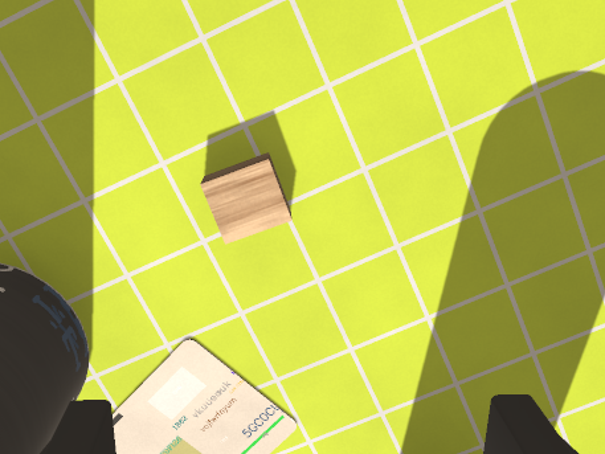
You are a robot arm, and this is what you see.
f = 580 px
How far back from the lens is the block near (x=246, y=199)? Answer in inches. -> roughly 7.1 inches
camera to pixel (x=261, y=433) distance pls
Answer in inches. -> roughly 8.6 inches
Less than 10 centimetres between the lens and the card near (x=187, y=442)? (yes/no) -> no
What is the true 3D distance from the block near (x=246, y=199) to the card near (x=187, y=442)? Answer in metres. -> roughly 0.100 metres
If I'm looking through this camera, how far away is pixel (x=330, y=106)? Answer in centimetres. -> roughly 18.4 centimetres
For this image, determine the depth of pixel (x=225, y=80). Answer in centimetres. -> roughly 18.0 centimetres
